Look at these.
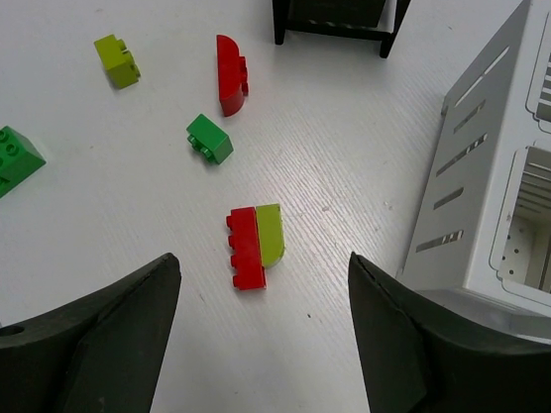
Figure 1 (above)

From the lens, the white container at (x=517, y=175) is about 204 mm away.
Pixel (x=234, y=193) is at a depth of 343 mm.
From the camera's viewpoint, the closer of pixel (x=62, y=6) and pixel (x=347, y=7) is pixel (x=347, y=7).
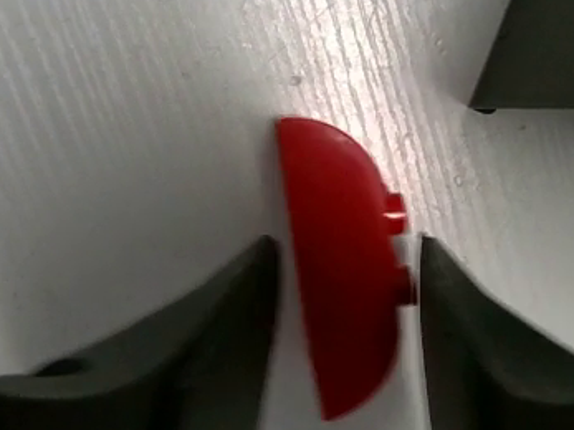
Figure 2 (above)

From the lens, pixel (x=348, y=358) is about 155 mm away.
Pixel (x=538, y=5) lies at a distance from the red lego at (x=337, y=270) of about 75 mm.
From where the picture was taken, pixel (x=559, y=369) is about 73 mm away.
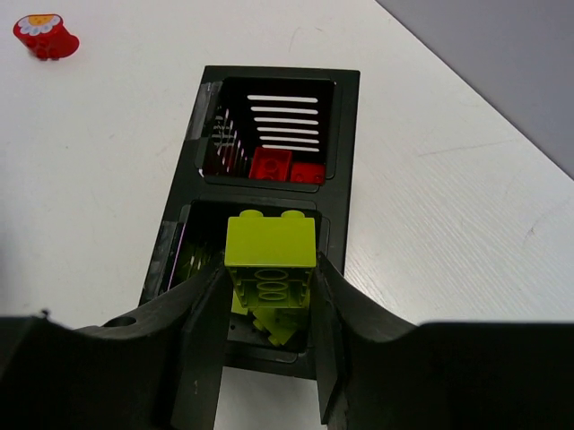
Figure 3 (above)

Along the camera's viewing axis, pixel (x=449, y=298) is 296 mm out.
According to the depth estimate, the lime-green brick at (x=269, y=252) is 121 mm from the camera.
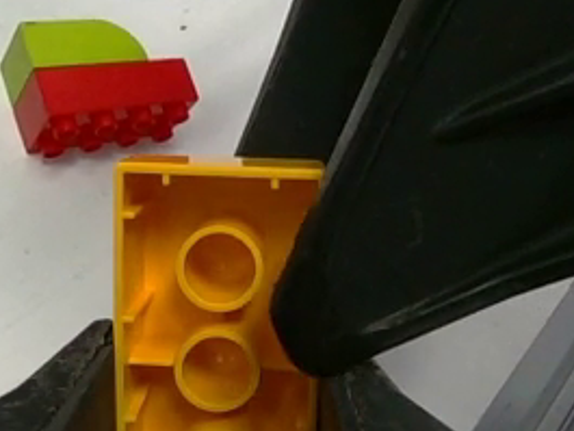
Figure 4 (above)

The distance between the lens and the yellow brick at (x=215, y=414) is 131 mm.
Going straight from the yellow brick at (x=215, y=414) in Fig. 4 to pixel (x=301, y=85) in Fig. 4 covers 64 mm.
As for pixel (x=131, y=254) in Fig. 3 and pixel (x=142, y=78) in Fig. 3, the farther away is pixel (x=142, y=78) in Fig. 3.
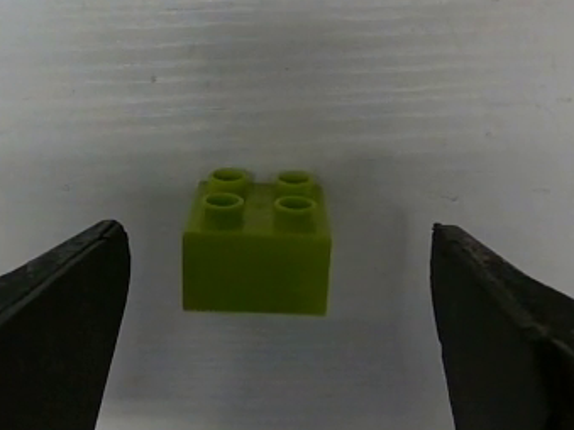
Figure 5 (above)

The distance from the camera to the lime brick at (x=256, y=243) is 142 mm.
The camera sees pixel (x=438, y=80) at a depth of 161 mm.
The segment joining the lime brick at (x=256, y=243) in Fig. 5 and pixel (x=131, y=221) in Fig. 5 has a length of 48 mm.
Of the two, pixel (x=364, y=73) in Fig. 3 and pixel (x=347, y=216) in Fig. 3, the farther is pixel (x=364, y=73) in Fig. 3.
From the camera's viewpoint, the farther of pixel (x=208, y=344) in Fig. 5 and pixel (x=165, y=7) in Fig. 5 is pixel (x=208, y=344) in Fig. 5.
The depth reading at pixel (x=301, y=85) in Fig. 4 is 160 mm.
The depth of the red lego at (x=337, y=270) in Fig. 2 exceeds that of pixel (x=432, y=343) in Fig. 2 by 43 mm.
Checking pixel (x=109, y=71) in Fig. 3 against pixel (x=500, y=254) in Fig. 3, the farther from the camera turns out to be pixel (x=109, y=71) in Fig. 3.
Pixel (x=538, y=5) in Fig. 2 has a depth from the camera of 133 mm.
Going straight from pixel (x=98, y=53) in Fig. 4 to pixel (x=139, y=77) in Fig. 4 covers 18 mm.
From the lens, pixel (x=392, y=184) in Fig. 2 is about 161 mm away.
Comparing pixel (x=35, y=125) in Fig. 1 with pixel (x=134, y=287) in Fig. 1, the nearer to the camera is pixel (x=134, y=287) in Fig. 1.
